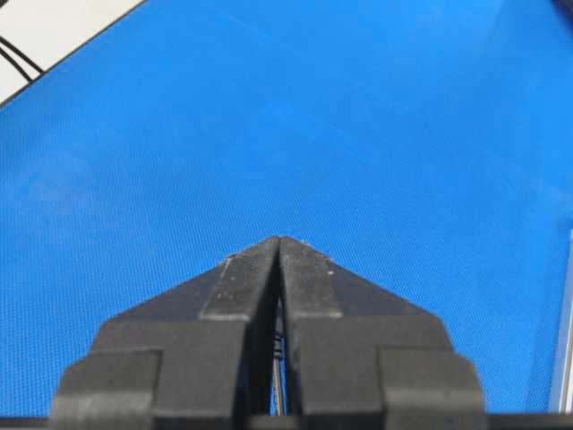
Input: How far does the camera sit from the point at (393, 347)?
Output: I'd say 0.084 metres.
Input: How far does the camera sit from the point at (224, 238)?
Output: I'd say 0.266 metres.
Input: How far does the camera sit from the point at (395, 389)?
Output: I'd say 0.078 metres.
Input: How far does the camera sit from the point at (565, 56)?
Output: I'd say 0.433 metres.
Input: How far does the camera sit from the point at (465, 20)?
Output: I'd say 0.436 metres.
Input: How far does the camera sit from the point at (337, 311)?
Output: I'd say 0.099 metres.
